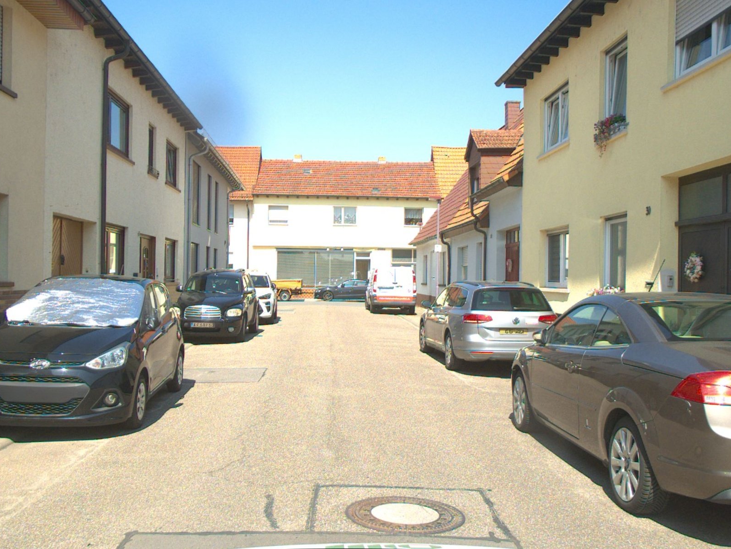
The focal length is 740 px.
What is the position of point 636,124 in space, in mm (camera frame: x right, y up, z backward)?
(4346, 2304, -11979)

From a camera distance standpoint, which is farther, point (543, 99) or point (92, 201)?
point (543, 99)

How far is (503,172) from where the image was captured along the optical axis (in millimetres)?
21641

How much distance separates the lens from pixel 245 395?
959 cm

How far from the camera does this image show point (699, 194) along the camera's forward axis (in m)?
10.8

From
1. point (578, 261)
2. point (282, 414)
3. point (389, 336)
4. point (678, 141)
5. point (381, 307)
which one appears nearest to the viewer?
point (282, 414)

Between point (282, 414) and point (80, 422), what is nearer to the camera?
point (80, 422)

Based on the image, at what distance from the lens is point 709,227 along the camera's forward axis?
10229mm

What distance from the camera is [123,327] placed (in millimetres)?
7623

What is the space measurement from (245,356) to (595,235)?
22.7ft

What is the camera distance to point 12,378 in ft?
22.0

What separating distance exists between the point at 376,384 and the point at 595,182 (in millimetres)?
6019

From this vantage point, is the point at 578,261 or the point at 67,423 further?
the point at 578,261

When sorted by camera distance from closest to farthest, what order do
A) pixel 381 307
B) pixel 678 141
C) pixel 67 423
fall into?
pixel 67 423
pixel 678 141
pixel 381 307

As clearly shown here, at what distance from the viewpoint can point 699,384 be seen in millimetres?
4475

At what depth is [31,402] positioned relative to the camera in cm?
667

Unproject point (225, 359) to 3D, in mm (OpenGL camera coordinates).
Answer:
(-2616, -1508, -13742)

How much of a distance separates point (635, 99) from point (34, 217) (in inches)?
393

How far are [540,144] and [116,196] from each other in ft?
32.2

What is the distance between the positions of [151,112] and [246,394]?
12.8 m

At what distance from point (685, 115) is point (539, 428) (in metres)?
5.29

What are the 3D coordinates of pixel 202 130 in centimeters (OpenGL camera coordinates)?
(-556, 468, -2495)

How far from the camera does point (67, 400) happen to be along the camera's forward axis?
672cm
